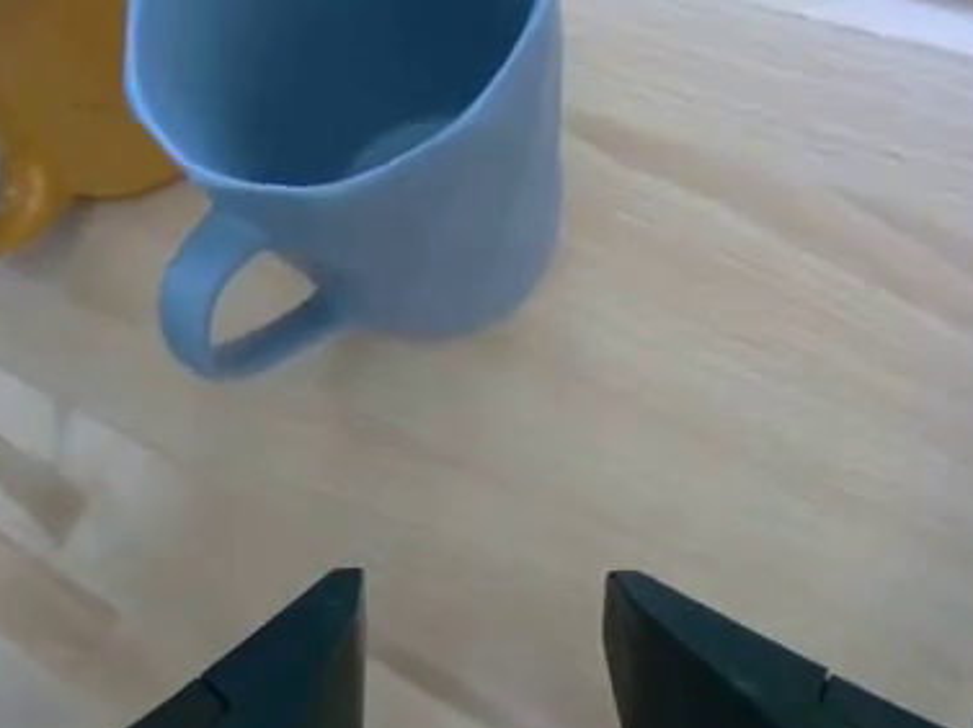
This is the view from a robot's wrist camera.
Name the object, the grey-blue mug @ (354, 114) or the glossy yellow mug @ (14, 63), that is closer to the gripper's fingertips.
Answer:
the grey-blue mug
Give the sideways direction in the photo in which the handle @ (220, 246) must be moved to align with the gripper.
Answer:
right
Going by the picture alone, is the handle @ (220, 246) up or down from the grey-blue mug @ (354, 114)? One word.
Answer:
down
